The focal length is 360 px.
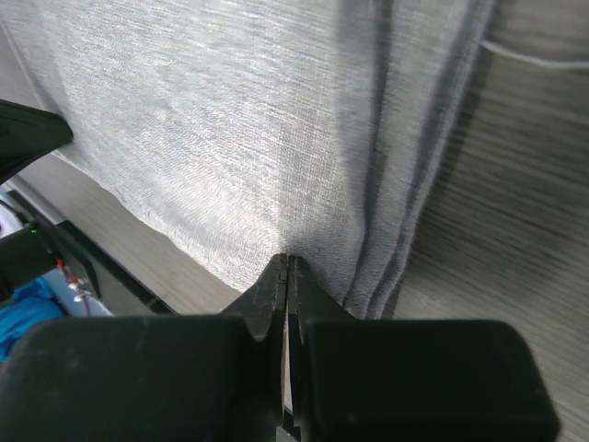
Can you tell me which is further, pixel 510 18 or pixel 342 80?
pixel 342 80

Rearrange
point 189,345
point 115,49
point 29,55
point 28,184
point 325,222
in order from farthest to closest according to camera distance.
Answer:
point 28,184
point 29,55
point 115,49
point 325,222
point 189,345

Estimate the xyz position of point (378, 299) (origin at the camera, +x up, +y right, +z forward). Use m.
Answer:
(-0.029, 0.030, 0.130)

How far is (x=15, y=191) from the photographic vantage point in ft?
1.60

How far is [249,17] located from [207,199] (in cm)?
8.4

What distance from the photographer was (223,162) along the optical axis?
14.5cm

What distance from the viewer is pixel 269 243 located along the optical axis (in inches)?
5.94

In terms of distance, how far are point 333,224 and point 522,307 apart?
0.195 feet

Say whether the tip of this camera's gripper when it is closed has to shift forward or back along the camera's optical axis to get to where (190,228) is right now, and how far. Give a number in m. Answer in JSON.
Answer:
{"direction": "forward", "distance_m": 0.041}

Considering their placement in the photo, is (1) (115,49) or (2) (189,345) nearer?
(2) (189,345)

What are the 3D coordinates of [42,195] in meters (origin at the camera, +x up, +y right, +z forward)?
(0.029, -0.291, 0.410)

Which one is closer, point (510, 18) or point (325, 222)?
point (510, 18)

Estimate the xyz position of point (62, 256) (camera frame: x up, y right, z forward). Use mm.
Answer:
(-45, -293, 448)

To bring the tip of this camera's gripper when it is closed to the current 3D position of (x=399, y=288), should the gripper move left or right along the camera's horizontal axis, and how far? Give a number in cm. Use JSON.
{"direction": "right", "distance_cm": 3.8}

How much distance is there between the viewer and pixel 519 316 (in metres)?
0.10

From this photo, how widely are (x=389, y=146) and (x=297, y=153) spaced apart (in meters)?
0.03

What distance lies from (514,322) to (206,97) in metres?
0.12

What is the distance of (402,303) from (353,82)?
0.248ft

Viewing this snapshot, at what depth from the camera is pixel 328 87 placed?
0.10 metres

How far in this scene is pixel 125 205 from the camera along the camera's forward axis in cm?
23.4

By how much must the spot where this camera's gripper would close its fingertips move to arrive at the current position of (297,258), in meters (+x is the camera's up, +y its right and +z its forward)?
(0.004, 0.003, -0.013)

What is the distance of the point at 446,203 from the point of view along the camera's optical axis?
0.318ft

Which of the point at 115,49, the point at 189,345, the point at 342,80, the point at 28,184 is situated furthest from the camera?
the point at 28,184

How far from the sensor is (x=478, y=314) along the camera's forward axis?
10.8cm

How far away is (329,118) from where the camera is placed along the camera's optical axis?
0.10 m

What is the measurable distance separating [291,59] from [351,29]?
0.070 ft

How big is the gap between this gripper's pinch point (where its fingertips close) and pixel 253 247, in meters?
0.02
